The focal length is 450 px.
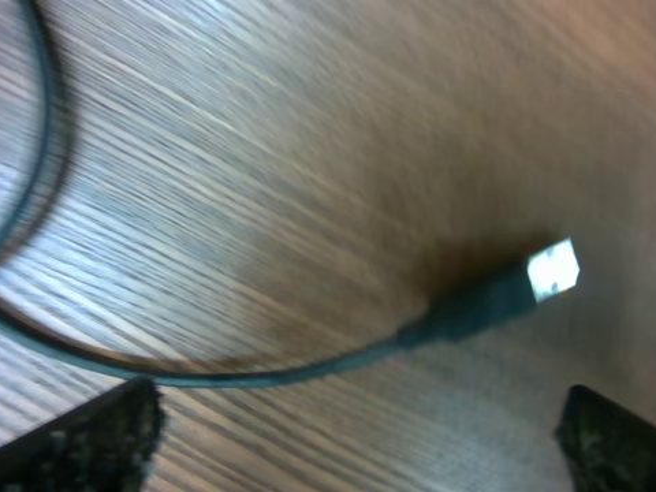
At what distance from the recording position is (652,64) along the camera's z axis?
0.10 meters

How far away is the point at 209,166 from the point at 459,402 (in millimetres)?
99

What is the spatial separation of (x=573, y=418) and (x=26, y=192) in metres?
0.14

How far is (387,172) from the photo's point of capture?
0.374 ft

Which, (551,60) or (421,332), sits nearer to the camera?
(551,60)

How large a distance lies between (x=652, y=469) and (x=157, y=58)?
0.13 meters

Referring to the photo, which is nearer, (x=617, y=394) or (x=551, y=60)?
(x=551, y=60)

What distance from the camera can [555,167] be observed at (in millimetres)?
111

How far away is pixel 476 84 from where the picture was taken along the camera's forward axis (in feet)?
0.35

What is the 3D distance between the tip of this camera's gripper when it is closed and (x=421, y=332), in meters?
0.04

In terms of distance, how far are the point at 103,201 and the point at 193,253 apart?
2.6 cm

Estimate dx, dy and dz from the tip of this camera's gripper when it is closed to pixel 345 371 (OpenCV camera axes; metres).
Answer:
(-0.002, 0.003, 0.036)

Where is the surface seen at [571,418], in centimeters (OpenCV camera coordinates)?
(5.0, 3.6, 8.7)

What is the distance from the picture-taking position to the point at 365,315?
0.412 feet

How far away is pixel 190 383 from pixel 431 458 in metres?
0.08

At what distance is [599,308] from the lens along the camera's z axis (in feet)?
0.40

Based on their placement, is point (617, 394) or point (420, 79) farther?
point (617, 394)

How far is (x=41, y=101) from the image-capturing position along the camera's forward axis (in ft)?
0.38

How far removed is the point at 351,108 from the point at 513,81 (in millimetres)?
41

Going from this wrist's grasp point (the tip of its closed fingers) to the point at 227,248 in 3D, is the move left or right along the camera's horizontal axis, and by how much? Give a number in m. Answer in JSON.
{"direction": "left", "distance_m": 0.034}

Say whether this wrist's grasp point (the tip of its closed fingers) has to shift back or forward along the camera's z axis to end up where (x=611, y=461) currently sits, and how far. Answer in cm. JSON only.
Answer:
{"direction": "back", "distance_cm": 2.2}

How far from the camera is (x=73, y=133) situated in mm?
117

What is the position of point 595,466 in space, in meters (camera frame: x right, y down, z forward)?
(0.050, 0.041, 0.078)

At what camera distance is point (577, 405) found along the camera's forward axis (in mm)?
85

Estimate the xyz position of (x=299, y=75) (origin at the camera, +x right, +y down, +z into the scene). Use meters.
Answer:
(-0.007, -0.042, 0.109)
